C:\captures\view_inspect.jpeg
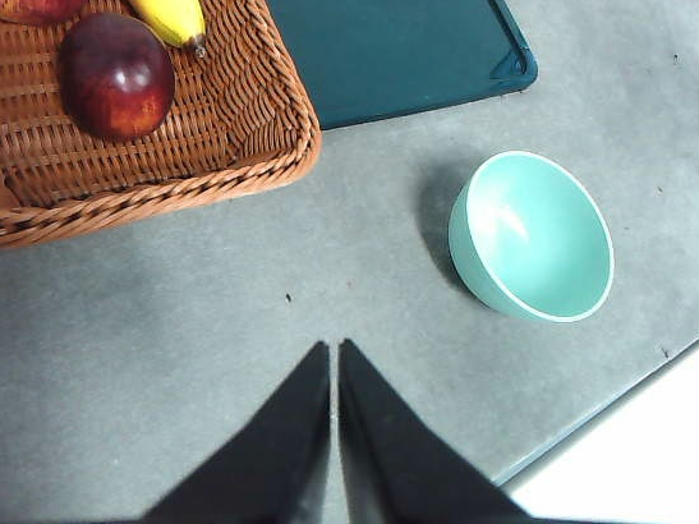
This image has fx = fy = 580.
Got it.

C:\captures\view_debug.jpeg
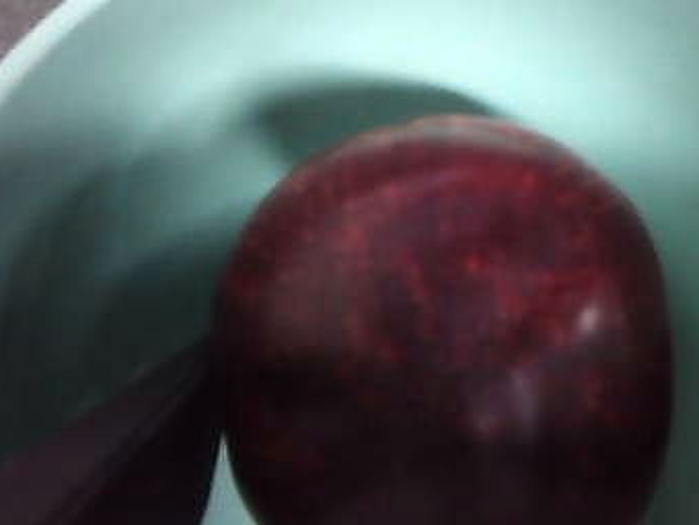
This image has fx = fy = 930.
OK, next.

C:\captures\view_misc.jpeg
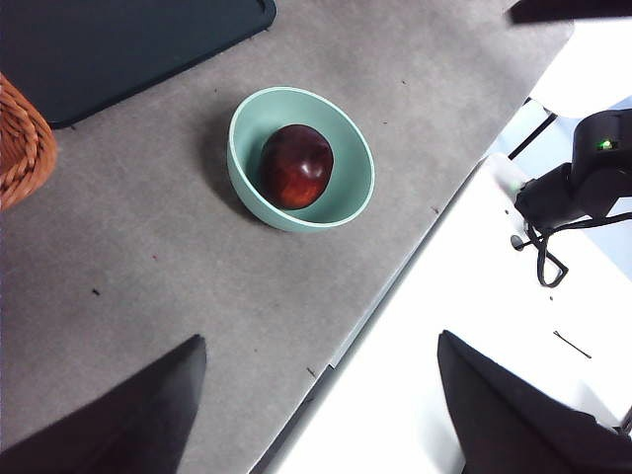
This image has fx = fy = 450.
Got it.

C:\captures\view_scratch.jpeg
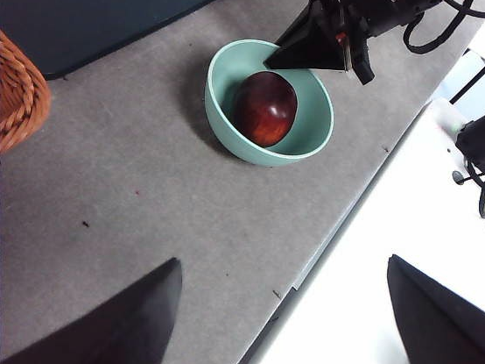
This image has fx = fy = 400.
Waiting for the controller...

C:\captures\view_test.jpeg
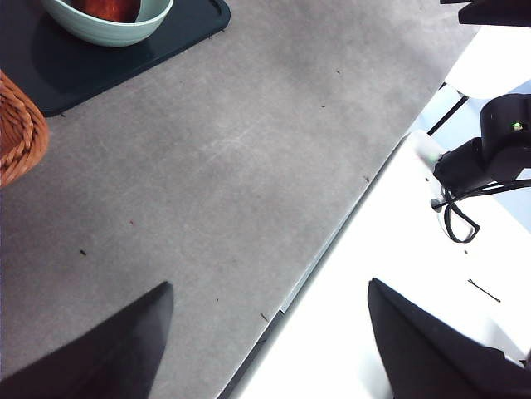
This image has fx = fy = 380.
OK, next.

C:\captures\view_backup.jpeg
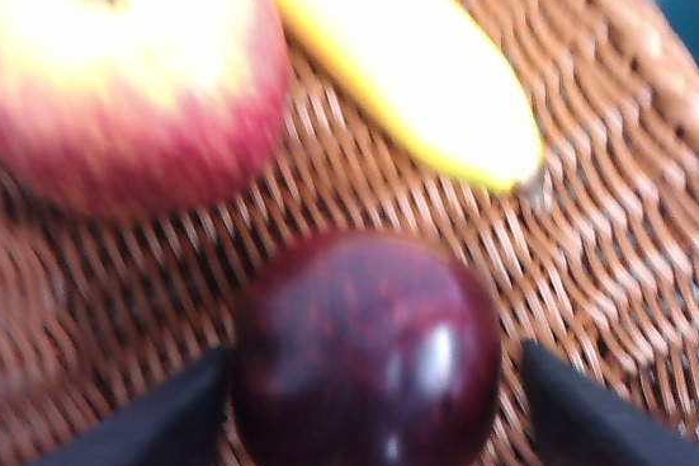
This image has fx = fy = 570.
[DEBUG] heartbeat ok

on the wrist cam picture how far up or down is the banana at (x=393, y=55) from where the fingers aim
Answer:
2 inches up.
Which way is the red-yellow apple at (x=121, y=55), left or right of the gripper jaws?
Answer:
Left.
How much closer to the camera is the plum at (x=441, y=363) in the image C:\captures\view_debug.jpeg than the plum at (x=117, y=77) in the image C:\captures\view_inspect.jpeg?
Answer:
8 inches.
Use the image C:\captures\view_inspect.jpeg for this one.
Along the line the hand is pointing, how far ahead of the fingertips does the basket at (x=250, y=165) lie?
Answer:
~8 inches.
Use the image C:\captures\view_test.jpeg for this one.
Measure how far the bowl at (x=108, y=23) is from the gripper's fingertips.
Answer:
~11 inches.
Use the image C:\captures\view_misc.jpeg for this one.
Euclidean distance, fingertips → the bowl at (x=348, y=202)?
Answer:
~10 inches.
